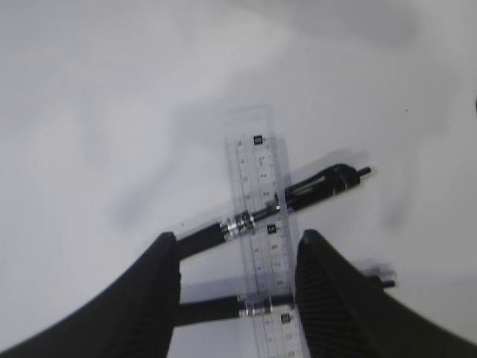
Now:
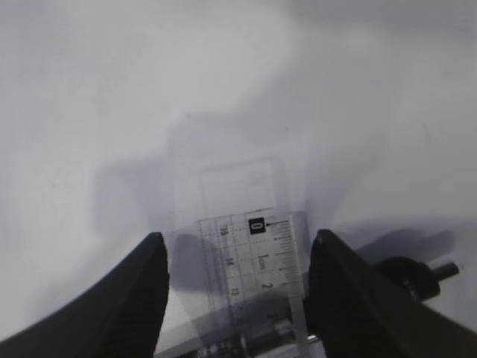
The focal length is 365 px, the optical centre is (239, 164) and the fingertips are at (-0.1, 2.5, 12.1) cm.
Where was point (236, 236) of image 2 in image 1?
[246, 146]
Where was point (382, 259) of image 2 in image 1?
[329, 165]
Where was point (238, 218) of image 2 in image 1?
[247, 135]
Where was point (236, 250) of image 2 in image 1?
[246, 154]
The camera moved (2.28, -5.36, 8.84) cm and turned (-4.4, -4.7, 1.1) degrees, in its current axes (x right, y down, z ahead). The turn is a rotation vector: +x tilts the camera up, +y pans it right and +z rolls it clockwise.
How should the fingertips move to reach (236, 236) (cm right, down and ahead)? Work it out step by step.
In image 1: (246, 146)
Lens distortion: small
Corrected for the turn = (246, 146) rotated by (4.4, 4.7, -1.1) degrees = (276, 117)
Shift in y = 117 - 236 = -119 px
Pixels from centre = 117 - 164 = -47 px
Depth = (focal length * move down - pixels from centre * move ahead) / shift = (365 * (-5.36) - (-47) * 8.84) / (-119) = (-1956.4 - (-415.48)) / (-119) = -1540.92 / (-119) = 12.9 cm
Right of the camera = (x - centre x) * depth / focal length = (236 - 239) * 12.9 / 365 = -0.1 cm
Down from the camera = (y - centre y) * depth / focal length = (236 - 164) * 12.9 / 365 = 2.5 cm
From the fingertips = (right, down, depth) - fingertips = (-0.1, 2.5, 12.9) - (-0.1, 2.5, 12.1) = (0.0, 0.0, 0.8) cm
Between the fingers? maybe
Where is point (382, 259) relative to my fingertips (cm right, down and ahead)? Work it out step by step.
In image 1: (329, 165)
Lens distortion: small
Corrected for the turn = (329, 165) rotated by (4.4, 4.7, -1.1) degrees = (362, 135)
Shift in y = 135 - 259 = -124 px
Pixels from centre = 135 - 164 = -29 px
Depth = (focal length * move down - pixels from centre * move ahead) / shift = (365 * (-5.36) - (-29) * 8.84) / (-124) = (-1956.4 - (-256.36)) / (-124) = -1700.04 / (-124) = 13.7 cm
Right of the camera = (x - centre x) * depth / focal length = (382 - 239) * 13.7 / 365 = 5.4 cm
Down from the camera = (y - centre y) * depth / focal length = (259 - 164) * 13.7 / 365 = 3.6 cm
From the fingertips = (right, down, depth) - fingertips = (5.4, 3.6, 13.7) - (-0.1, 2.5, 12.1) = (5.5, 1.1, 1.6) cm
Between the fingers? no
